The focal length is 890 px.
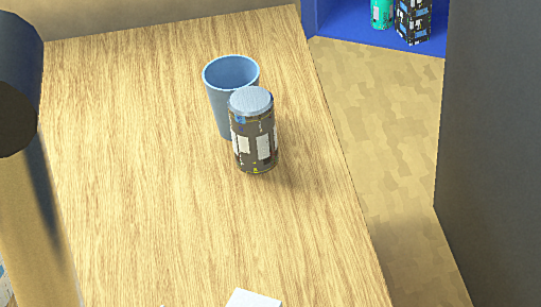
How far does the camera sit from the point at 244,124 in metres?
1.25

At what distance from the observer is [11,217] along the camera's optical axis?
623mm

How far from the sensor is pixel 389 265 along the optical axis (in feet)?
6.51

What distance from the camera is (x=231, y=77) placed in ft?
4.49

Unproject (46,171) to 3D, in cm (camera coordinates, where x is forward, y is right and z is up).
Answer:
(62.1, -15.8, -1.3)

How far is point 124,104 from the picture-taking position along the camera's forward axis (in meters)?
1.46

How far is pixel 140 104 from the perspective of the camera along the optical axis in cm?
145.4

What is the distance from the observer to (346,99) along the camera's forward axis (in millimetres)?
2414

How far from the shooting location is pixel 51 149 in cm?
138.9

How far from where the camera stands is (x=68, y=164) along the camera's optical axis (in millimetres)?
1361
